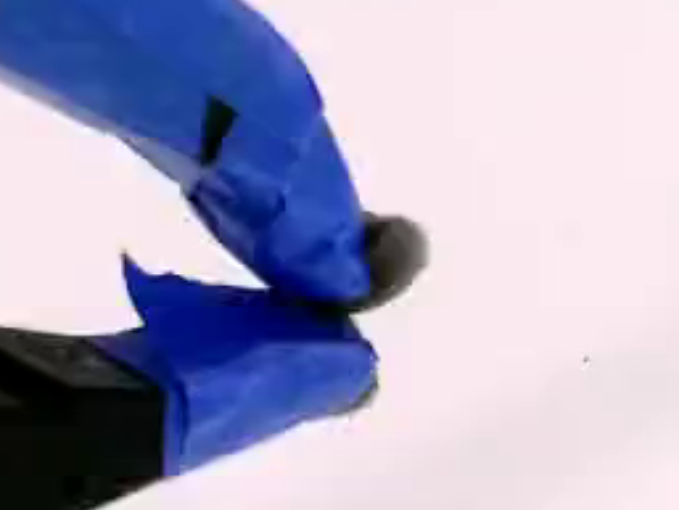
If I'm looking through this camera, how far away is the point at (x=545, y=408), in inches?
roughly 8.0 inches

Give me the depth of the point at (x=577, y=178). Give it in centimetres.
roughly 30.6 centimetres

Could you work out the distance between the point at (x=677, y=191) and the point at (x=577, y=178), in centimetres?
roughly 3.2 centimetres

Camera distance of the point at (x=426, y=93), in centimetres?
roughly 39.8 centimetres

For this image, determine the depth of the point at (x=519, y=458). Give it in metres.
roughly 0.191 metres

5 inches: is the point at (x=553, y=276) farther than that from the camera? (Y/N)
Y

